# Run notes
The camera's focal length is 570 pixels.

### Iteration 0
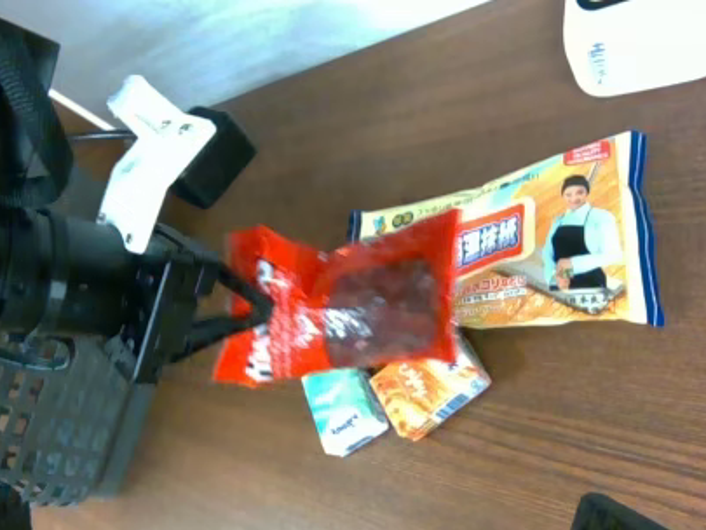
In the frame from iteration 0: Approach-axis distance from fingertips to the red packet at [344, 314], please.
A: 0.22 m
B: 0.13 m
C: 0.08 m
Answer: A

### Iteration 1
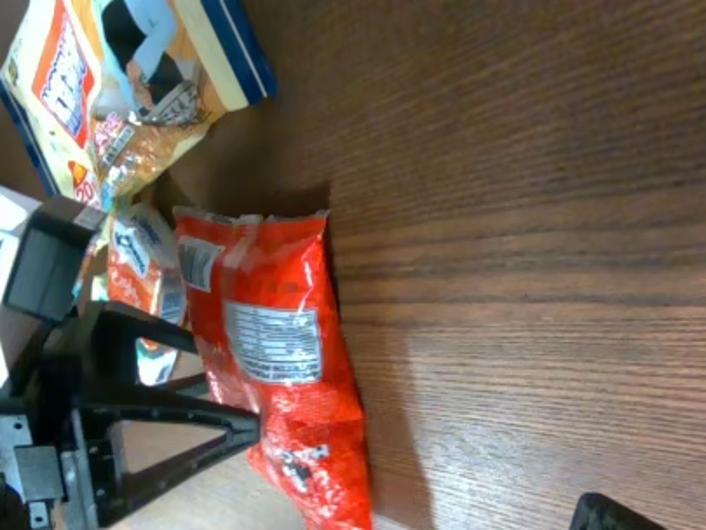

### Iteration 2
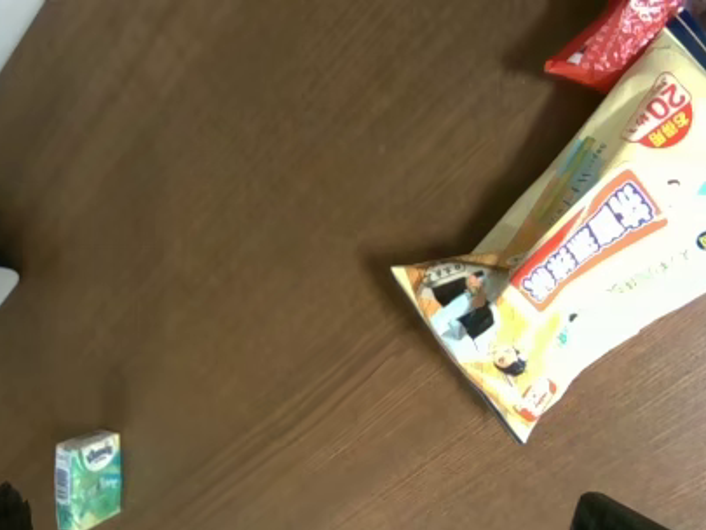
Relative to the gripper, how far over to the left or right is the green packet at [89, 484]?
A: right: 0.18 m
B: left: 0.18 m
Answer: B
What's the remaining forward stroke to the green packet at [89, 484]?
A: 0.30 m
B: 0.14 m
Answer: A
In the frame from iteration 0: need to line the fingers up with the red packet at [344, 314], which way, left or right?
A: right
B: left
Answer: A
